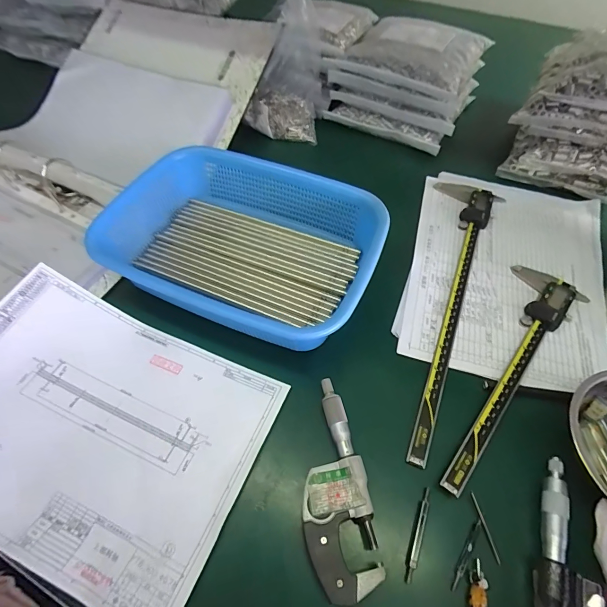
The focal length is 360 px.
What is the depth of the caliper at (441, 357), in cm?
41.2
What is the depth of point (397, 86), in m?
0.52
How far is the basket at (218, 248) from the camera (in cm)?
41.3
